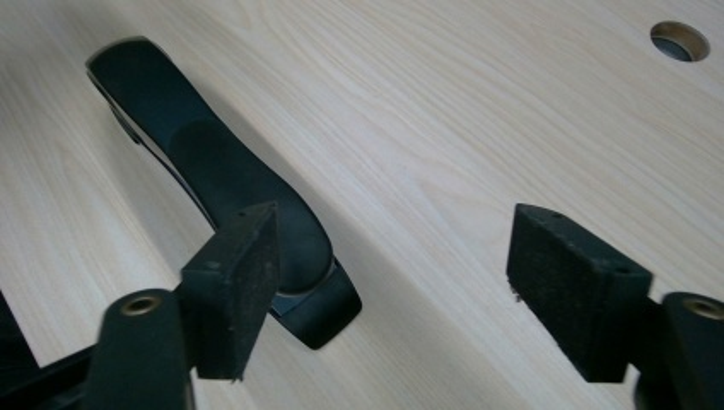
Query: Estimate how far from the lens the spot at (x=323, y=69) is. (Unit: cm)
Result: 29.8cm
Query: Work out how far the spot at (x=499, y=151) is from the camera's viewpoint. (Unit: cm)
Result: 27.0cm
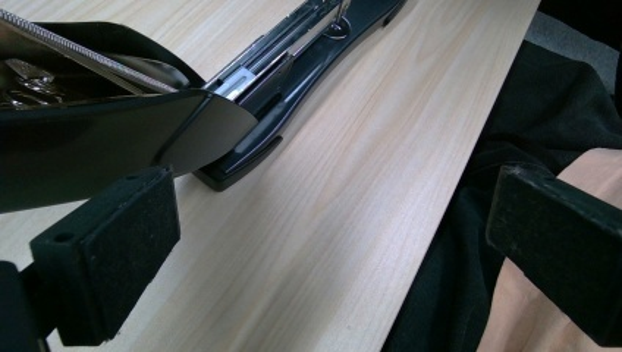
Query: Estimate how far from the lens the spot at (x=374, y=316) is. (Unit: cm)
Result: 17.2cm
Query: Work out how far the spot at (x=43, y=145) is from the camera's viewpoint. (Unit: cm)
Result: 6.9cm
